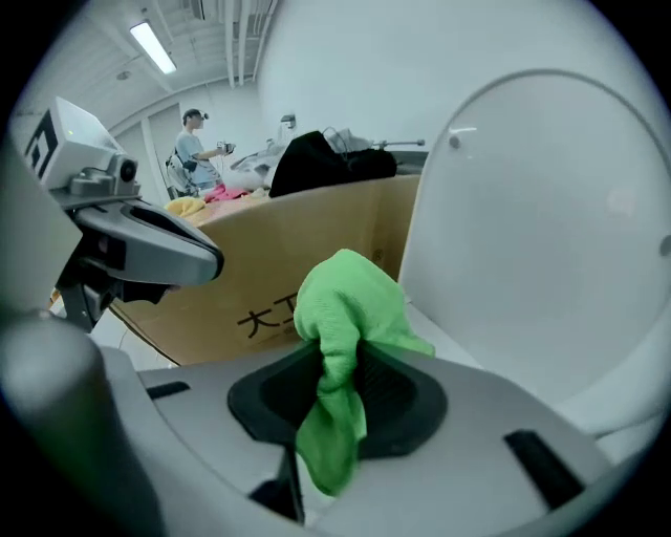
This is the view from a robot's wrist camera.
Input: Please determine how far apart the surface at (x=283, y=207) and the cardboard box @ (x=305, y=251) are.
Output: 9.3 cm
Input: Estimate the true distance between the surface at (x=364, y=359) and the surface at (x=231, y=277).
Output: 25.5 cm
Input: In this picture, how far from the camera is the cardboard box @ (x=305, y=251)?
Output: 29.5 cm
